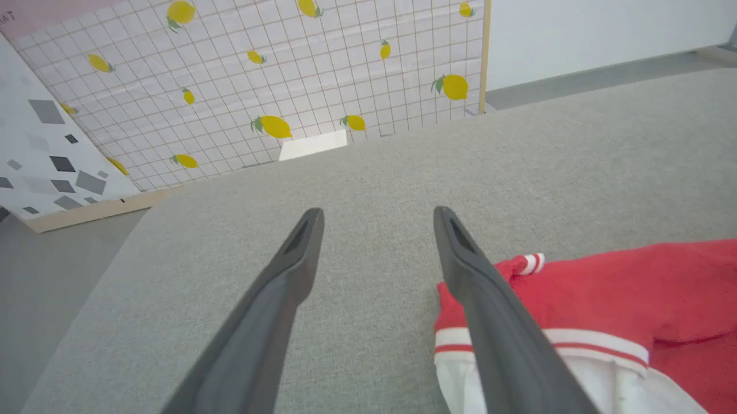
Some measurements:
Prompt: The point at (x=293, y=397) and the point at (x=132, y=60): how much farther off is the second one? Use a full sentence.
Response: The range offset of the point at (x=132, y=60) beyond the point at (x=293, y=397) is 0.538 metres.

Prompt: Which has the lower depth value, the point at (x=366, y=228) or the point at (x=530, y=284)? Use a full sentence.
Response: Between the point at (x=366, y=228) and the point at (x=530, y=284), the one that comes first in depth is the point at (x=530, y=284).

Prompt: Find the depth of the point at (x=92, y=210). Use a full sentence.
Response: Seen from the camera, the point at (x=92, y=210) lies at a depth of 1.059 metres.

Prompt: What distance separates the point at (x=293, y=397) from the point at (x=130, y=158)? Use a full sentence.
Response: As the crow flies, the point at (x=293, y=397) to the point at (x=130, y=158) is 1.076 metres.

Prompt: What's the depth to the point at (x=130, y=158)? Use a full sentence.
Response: The point at (x=130, y=158) is at a depth of 0.929 metres.

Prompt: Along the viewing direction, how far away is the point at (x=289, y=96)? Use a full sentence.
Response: Seen from the camera, the point at (x=289, y=96) lies at a depth of 0.852 metres.

